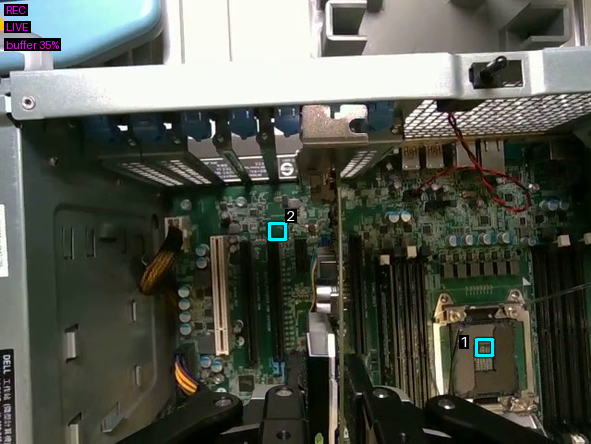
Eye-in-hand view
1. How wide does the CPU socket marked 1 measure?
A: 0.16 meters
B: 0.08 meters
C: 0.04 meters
B
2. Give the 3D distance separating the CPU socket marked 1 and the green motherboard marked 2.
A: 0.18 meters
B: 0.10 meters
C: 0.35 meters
A
